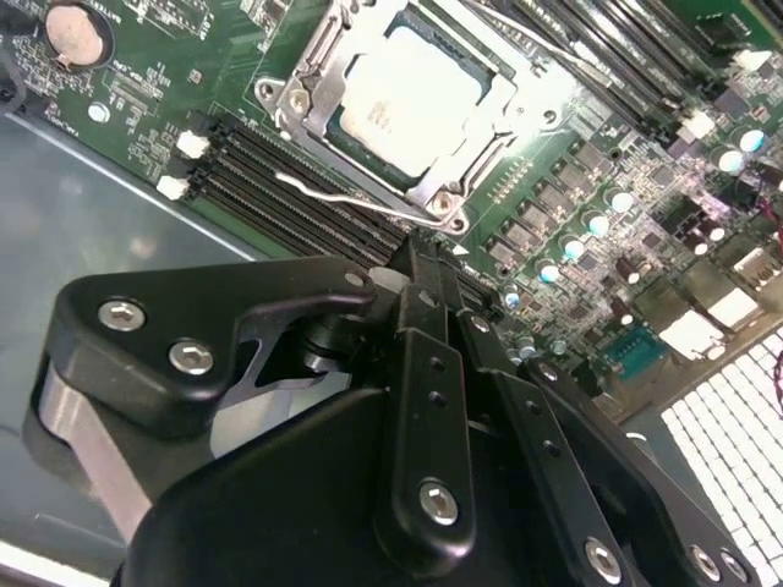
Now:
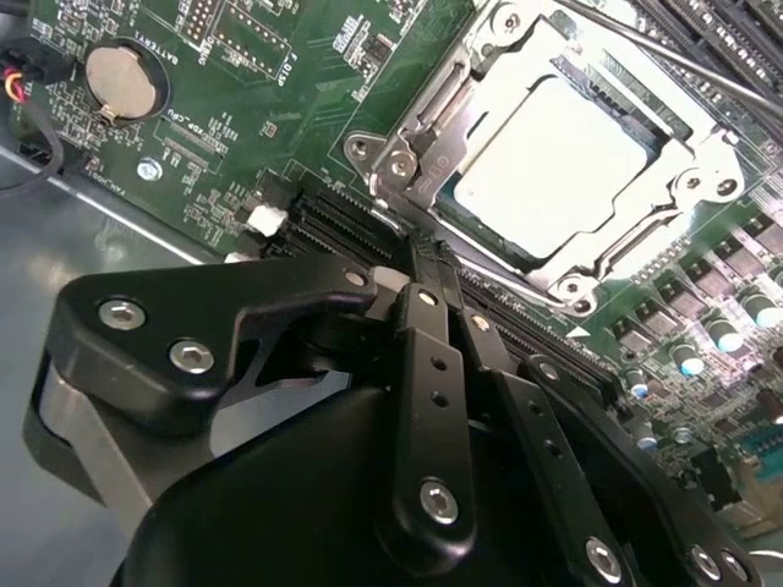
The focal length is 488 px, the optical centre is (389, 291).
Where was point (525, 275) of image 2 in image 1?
[405, 195]
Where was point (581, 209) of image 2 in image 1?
[440, 135]
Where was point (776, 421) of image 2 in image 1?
[622, 321]
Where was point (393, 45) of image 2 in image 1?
[285, 7]
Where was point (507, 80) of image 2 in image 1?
[367, 28]
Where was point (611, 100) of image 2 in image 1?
[452, 48]
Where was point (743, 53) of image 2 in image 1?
[540, 10]
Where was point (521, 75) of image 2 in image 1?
[378, 24]
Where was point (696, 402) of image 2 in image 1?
[565, 315]
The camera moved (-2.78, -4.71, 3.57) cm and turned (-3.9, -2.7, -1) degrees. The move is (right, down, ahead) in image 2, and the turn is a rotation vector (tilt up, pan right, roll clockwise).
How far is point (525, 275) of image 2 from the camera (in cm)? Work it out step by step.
In image 1: (405, 195)
Lens distortion: small
With the camera's turn undone = (405, 195) rotated by (3.9, 2.7, 1) degrees = (431, 160)
Shift in y = 160 - 275 = -115 px
Pixels from centre = 160 - 291 = -131 px
Depth = (focal length * move down - pixels from centre * move ahead) / shift = (488 * (-4.71) - (-131) * 3.57) / (-115) = (-2298.48 - (-467.67)) / (-115) = -1830.81 / (-115) = 15.9 cm
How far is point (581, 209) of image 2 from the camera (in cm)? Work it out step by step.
In image 1: (440, 135)
Lens distortion: small
With the camera's turn undone = (440, 135) rotated by (3.9, 2.7, 1) degrees = (468, 98)
Shift in x = 468 - 581 = -113 px
Pixels from centre = 468 - 389 = 79 px
Depth = (focal length * move right - pixels from centre * move ahead) / shift = (488 * (-2.78) - 79 * 3.57) / (-113) = (-1356.64 - 282.03) / (-113) = -1638.67 / (-113) = 14.5 cm
